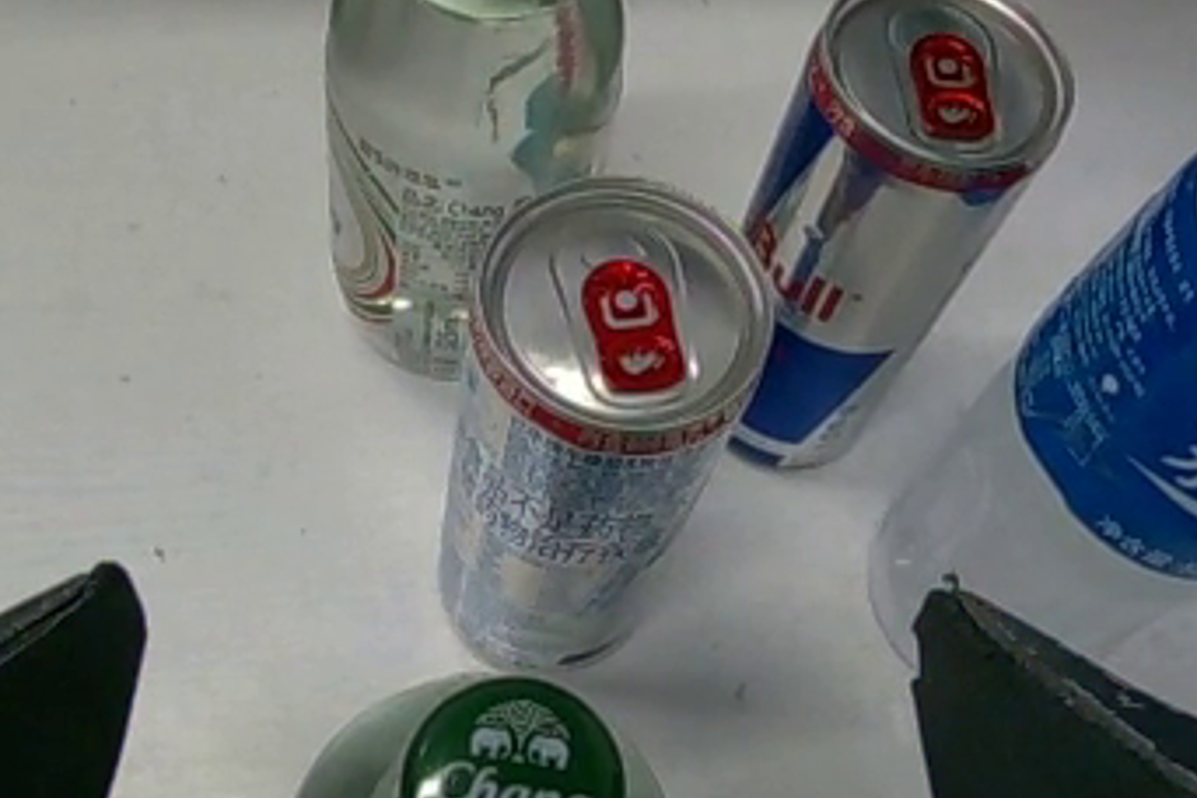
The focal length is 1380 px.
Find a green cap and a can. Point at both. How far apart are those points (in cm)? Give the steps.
Green cap: at (516, 778), depth ≈ 15.9 cm
Can: at (925, 113), depth ≈ 26.4 cm
Difference in the image plane ≈ 12.7 cm
Depth difference = 26.4 - 15.9 = 10.5 cm
Distance = sqrt(difference in the image plane^2 + depth difference^2) = sqrt(12.7^2 + 10.5^2) = 16.5 cm
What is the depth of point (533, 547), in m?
0.271
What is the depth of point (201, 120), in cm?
40.2
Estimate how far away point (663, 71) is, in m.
0.434
